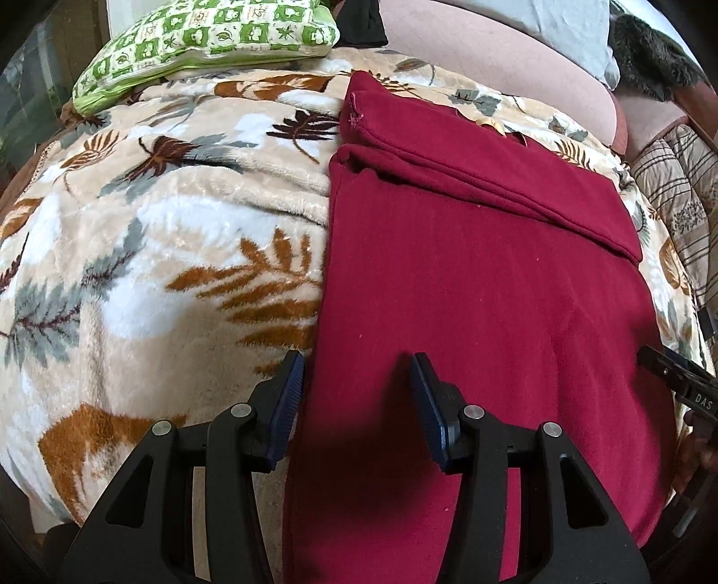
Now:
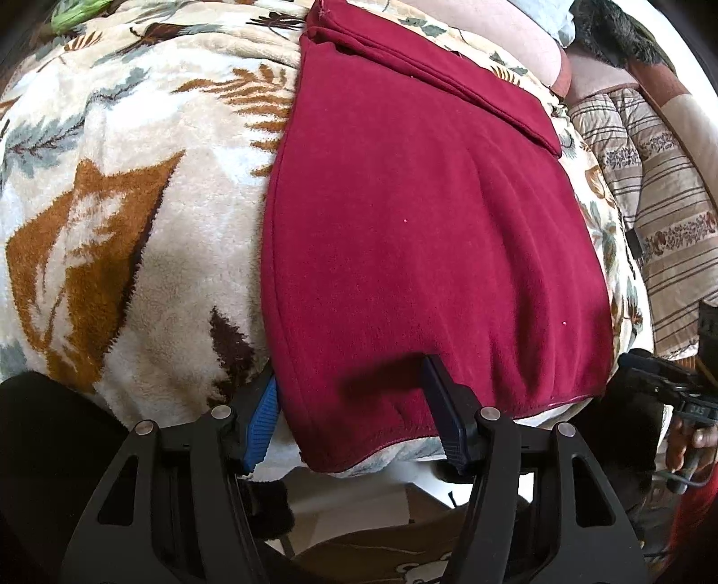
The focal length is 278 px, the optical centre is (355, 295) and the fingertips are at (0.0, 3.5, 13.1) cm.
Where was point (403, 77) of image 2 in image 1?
[464, 210]
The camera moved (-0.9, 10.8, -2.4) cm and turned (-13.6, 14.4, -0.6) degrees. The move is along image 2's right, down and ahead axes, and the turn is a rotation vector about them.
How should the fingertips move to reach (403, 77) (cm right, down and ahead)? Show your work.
In image 1: (464, 210)
Lens distortion: too large to triangulate
Estimated depth ~ 20.5 cm
Right of the camera ~ 4.6 cm
Down from the camera ~ -21.0 cm
Offset = (right, down, depth) - fingertips = (4.6, -21.0, 20.5) - (0.0, 3.5, 13.1) = (4.6, -24.5, 7.4) cm
Between the fingers? no
